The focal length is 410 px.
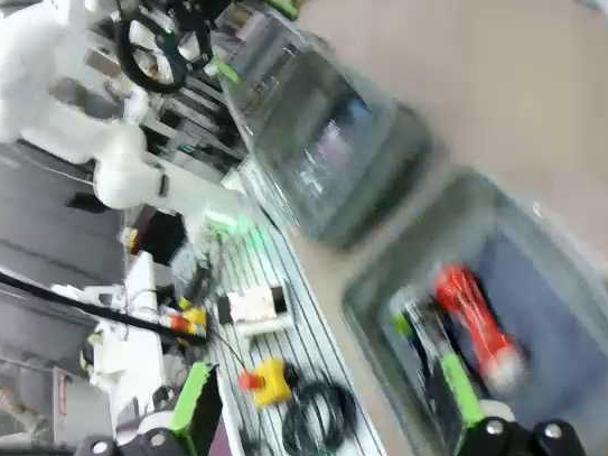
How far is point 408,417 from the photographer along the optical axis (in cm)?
36.4

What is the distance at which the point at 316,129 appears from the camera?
74.0 cm

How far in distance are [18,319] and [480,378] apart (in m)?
3.83

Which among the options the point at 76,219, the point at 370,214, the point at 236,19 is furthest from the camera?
the point at 76,219

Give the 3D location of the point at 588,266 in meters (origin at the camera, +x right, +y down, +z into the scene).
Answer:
(0.232, 0.028, 0.274)

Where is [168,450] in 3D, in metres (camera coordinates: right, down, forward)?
(-0.034, 0.055, 0.086)

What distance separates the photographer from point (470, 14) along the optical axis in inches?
22.18

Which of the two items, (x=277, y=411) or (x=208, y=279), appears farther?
(x=208, y=279)

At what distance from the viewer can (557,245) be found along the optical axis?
299 millimetres

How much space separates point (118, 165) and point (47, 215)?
3.75 metres

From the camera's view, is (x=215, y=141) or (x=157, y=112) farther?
(x=215, y=141)

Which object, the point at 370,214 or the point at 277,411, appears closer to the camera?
the point at 370,214

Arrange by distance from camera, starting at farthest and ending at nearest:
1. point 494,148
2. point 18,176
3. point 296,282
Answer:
point 18,176
point 296,282
point 494,148

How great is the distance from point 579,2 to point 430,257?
0.43 meters

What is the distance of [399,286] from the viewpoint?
1.556 feet

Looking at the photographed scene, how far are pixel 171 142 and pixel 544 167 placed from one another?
7.520 feet

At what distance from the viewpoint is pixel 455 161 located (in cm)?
50.4

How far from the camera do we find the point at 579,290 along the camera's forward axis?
1.072 feet

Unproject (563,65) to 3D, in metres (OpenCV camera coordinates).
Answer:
(0.331, -0.215, 0.419)

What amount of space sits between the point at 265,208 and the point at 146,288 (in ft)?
1.51

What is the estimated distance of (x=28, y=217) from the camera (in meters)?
3.56

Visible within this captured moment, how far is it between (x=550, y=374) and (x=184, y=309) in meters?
0.99

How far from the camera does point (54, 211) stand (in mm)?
3928
